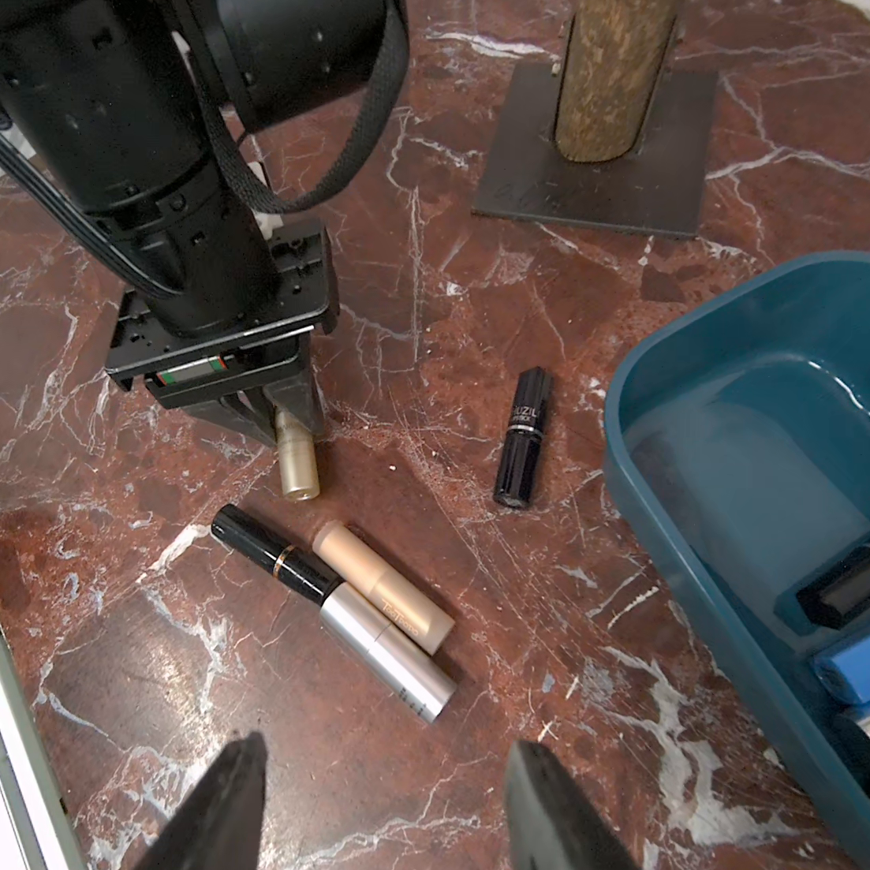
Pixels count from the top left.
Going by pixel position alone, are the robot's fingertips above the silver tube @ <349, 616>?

no

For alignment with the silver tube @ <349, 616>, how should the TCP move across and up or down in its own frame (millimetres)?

left by 18mm, down by 97mm

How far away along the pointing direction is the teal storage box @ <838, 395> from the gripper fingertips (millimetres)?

approximately 208mm

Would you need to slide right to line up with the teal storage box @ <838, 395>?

yes

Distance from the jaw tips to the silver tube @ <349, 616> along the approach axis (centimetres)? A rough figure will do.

approximately 14cm

